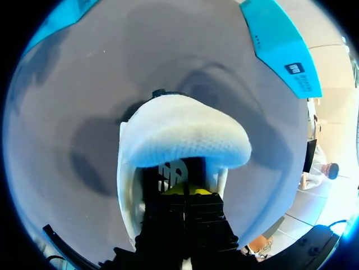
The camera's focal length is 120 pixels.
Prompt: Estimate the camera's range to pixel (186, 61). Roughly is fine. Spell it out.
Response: fourteen centimetres

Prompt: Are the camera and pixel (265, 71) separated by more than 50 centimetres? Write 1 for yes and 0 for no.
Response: 0

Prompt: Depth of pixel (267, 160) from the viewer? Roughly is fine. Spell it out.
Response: twenty-four centimetres

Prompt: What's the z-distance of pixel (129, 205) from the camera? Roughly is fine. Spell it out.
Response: six centimetres

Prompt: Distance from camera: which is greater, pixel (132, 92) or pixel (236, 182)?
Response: pixel (236, 182)

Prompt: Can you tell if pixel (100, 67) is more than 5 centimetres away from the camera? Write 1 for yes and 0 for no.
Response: 1

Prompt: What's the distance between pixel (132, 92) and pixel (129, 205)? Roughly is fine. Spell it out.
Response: twelve centimetres

